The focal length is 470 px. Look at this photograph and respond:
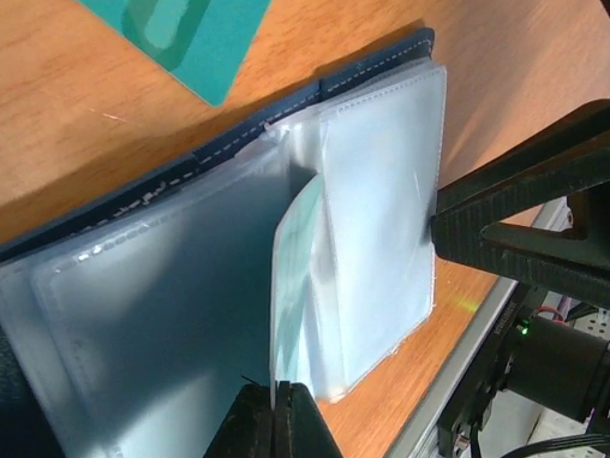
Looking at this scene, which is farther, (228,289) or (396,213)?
(396,213)

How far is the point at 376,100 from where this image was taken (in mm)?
126

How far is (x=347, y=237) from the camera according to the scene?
0.13m

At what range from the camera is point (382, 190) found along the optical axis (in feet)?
0.46

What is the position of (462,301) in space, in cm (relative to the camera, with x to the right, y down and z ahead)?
(9.3, 4.3, 28.3)

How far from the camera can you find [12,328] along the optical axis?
0.07 m

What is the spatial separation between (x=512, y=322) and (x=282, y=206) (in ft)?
0.98

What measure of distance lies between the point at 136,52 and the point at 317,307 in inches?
3.25

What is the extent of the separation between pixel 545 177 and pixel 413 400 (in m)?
0.17

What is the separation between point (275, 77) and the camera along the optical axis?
107 millimetres

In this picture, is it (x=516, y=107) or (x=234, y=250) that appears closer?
(x=234, y=250)

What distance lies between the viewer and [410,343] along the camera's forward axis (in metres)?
0.23

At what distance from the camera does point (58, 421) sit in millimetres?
81

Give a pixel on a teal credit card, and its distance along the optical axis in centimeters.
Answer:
(297, 259), 11.6 centimeters

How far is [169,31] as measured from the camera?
82mm

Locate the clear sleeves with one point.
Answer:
(191, 283)

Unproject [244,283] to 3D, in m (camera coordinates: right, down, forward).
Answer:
(-0.014, 0.013, 0.110)

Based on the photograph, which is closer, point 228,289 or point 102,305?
point 102,305

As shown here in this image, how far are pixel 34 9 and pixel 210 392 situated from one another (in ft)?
0.28
